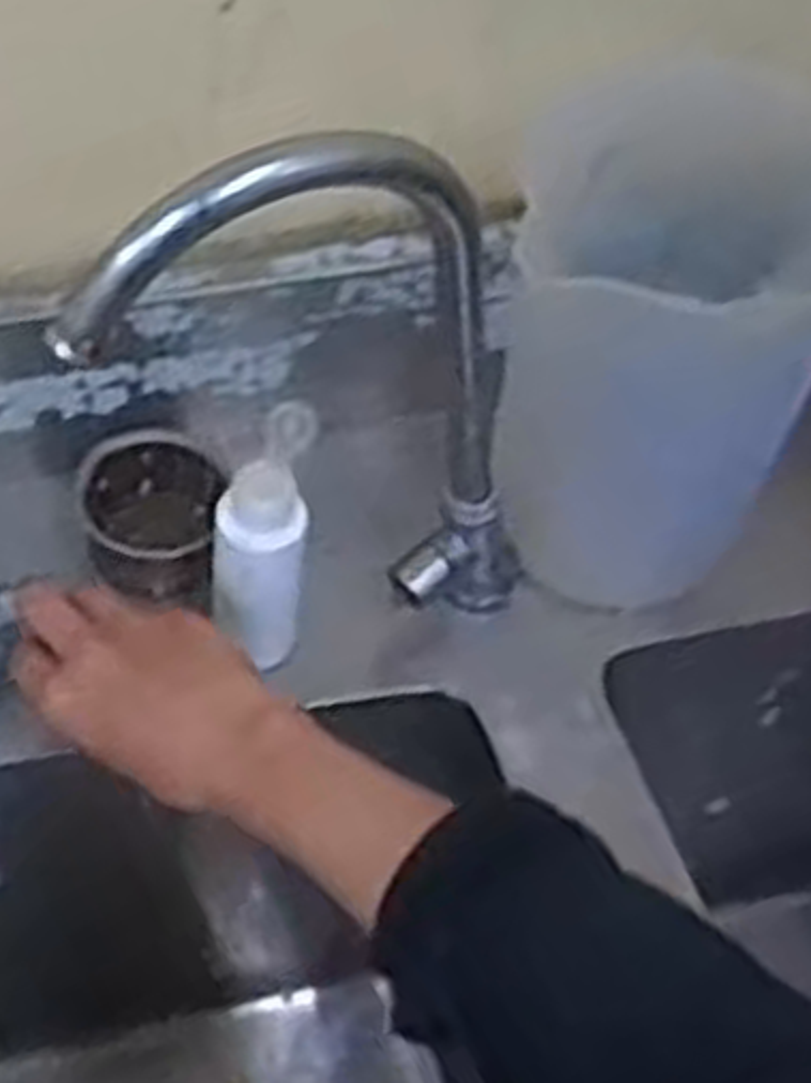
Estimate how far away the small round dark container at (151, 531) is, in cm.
80.6
